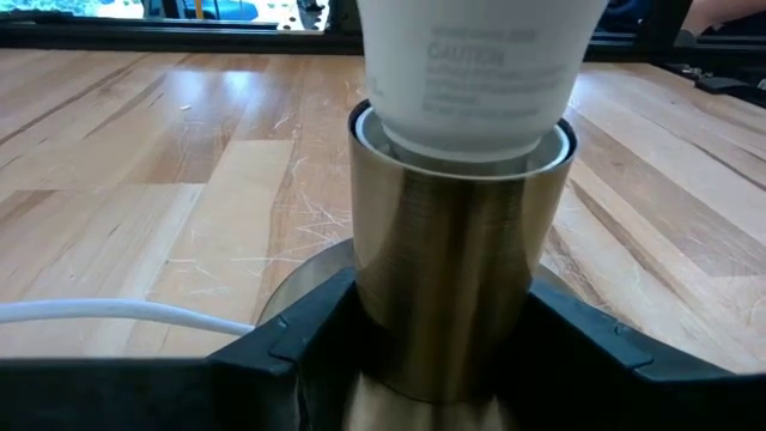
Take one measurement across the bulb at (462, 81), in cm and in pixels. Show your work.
Actual size ≈ 3.1 cm
Opposite edges: (368, 81), (573, 81)
Size in pixels = 573 - 368 = 205 px
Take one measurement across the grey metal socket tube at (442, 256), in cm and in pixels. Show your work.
Actual size ≈ 3.7 cm
Opposite edges: (354, 248), (536, 266)
Size in pixels = √((536 - 354)² + (266 - 248)²) = 183 px
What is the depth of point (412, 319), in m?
0.079
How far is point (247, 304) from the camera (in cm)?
13.7
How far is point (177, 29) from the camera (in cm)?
43.4
